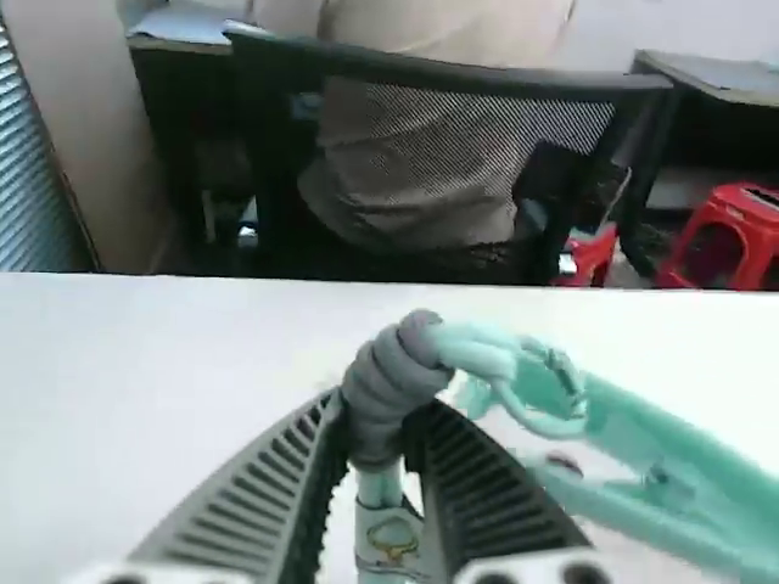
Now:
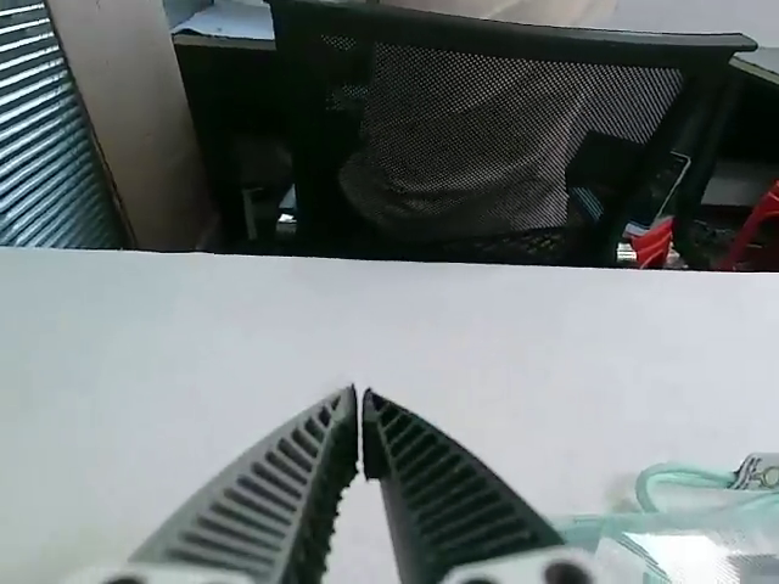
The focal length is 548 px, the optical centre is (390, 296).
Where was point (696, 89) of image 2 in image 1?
[625, 119]
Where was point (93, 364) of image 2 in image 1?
[76, 386]
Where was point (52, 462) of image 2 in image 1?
[47, 478]
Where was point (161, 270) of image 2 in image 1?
[134, 294]
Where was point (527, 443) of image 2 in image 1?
hidden
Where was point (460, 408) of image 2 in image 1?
hidden
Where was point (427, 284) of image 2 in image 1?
[383, 305]
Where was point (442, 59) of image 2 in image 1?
[396, 87]
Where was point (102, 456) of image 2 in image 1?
[93, 472]
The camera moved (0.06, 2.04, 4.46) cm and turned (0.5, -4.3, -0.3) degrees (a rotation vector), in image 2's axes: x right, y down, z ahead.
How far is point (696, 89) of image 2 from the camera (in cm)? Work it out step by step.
Same point in image 1: (625, 119)
Lens distortion: small
Without the rotation = (625, 119) rotated by (-0.5, 4.3, 0.3) degrees = (676, 119)
Parallax in y = 119 − 89 = 30 px
Pixels from centre = 119 − 296 = -177 px
Depth = (focal length × move down − pixels from centre × move ahead) ÷ parallax = (548 × 2.04 − (-177) × 4.46) ÷ 30 = (1117.92 − (-789.42)) ÷ 30 = 1907.34 ÷ 30 = 63.6 cm
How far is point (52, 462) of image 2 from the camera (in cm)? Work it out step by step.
Same point in image 1: (47, 478)
Lens distortion: small
Without the rotation = (47, 478) rotated by (-0.5, 4.3, 0.3) degrees = (100, 474)
Parallax in x = 100 − 52 = 48 px
Pixels from centre = 100 − 390 = -290 px
Depth = (focal length × move right − pixels from centre × move ahead) ÷ parallax = (548 × 0.06 − (-290) × 4.46) ÷ 48 = (32.88 − (-1293.4)) ÷ 48 = 1326.28 ÷ 48 = 27.6 cm
